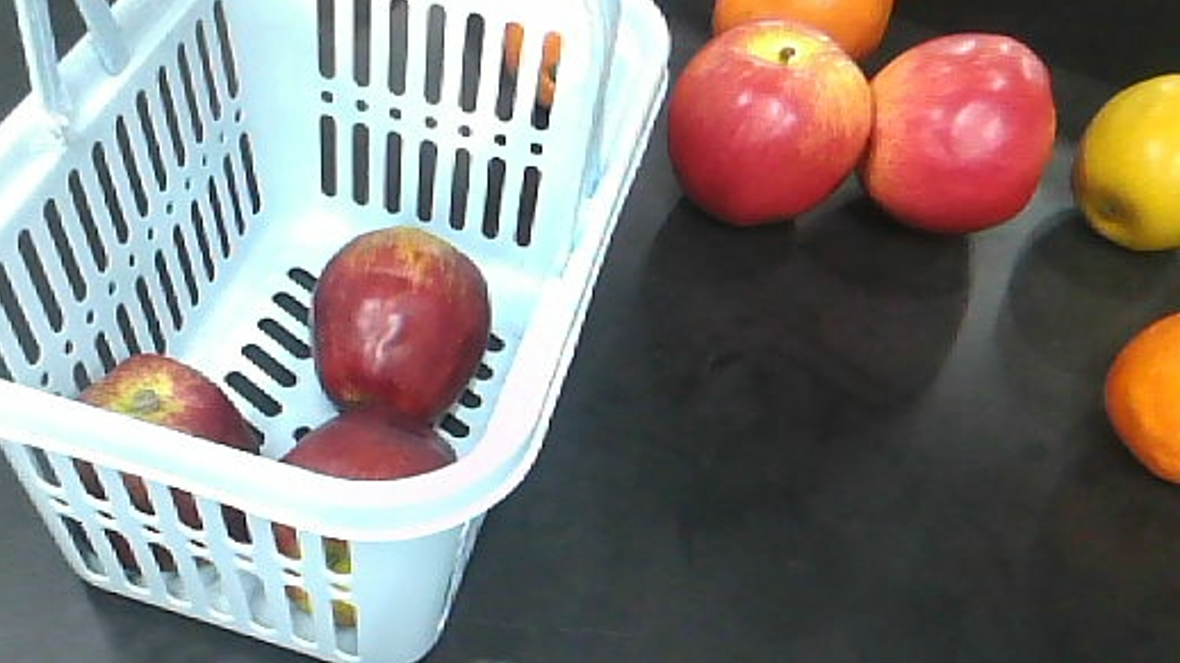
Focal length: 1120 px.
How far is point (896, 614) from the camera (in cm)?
45.7
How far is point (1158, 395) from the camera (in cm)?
47.3
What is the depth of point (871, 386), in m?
0.530
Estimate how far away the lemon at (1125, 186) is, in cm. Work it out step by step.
Real span ≈ 8.0 cm
Endpoints: (1125, 87), (1125, 247)
Span in the image = 247 − 87 = 160 px
Depth = focal length × real span ÷ span in the image = 1120 × 8.0 ÷ 160 = 56.0 cm
